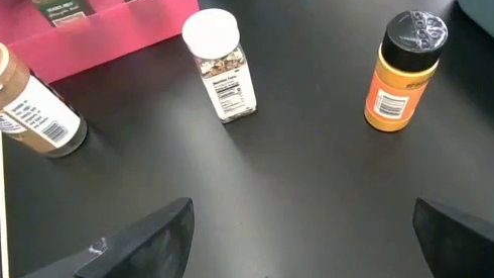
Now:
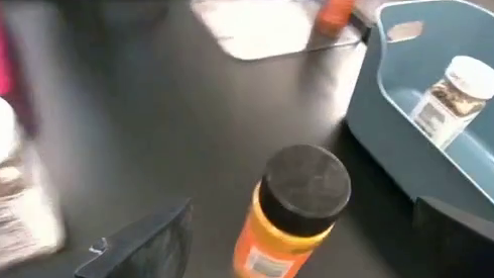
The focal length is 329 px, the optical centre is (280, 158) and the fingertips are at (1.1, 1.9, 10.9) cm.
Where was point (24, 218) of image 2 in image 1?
[241, 85]
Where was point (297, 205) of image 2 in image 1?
[409, 46]
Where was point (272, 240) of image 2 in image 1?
[393, 79]
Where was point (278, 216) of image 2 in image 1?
[397, 58]
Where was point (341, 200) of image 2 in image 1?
[440, 41]
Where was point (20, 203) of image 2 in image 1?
[240, 74]
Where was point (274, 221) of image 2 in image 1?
[394, 64]
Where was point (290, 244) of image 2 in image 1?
[405, 79]
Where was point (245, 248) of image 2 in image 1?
[374, 93]
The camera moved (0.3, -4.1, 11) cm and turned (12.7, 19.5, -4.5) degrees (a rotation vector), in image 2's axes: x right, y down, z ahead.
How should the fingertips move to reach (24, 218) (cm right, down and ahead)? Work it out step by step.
Same point in image 1: (241, 85)
Lens distortion: small
Without the rotation = (241, 85) rotated by (-12.7, -19.5, 4.5) degrees = (124, 148)
Disparity in x = 124 − 24 = 100 px
Pixels from centre = 124 − 280 = -156 px
Depth = (focal length × move right − pixels from centre × move ahead) / disparity = (329 × 0.3 − (-156) × 11) / 100 = (98.7 − (-1716)) / 100 = 1814.7 / 100 = 18.1 cm
Right of the camera ≈ -14.3 cm
Down from the camera ≈ 3.4 cm
From the fingertips = (right, down, depth) − fingertips = (-14.3, 3.4, 18.1) − (1.1, 1.9, 10.9) = (-15.4, 1.5, 7.2) cm
Would the fingertips close on that exact spot? no
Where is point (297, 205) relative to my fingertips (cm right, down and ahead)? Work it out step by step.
Same point in image 1: (409, 46)
Lens distortion: small
Without the rotation = (409, 46) rotated by (-12.7, -19.5, 4.5) degrees = (292, 133)
Disparity in y = 133 − 205 = -72 px
Pixels from centre = 133 − 158 = -25 px
Depth = (focal length × move down − pixels from centre × move ahead) / disparity = (329 × (-4.1) − (-25) × 11) / (-72) = (-1348.9 − (-275)) / (-72) = -1073.9 / (-72) = 14.9 cm
Right of the camera = (x − centre x) × depth / focal length = (297 − 280) × 14.9 / 329 = 0.8 cm
Down from the camera = (y − centre y) × depth / focal length = (205 − 158) × 14.9 / 329 = 2.1 cm
From the fingertips = (right, down, depth) − fingertips = (0.8, 2.1, 14.9) − (1.1, 1.9, 10.9) = (-0.3, 0.2, 4.0) cm
Would the fingertips close on that exact spot? no
